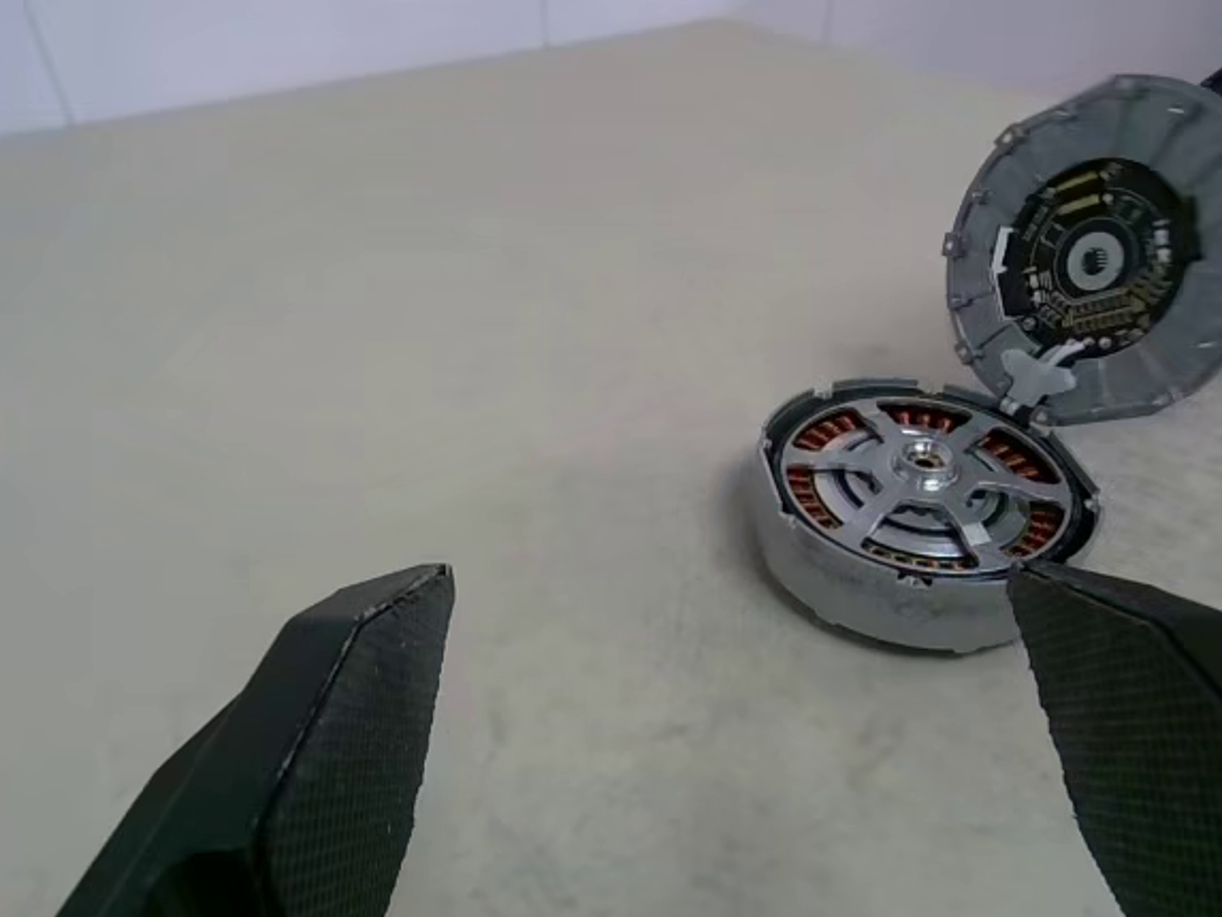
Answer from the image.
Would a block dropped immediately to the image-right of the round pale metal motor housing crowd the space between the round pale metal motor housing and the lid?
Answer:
yes
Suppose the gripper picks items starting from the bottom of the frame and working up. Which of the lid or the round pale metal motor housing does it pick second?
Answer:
the lid
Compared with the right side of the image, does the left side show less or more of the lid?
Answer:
less
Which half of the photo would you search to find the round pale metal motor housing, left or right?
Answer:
right
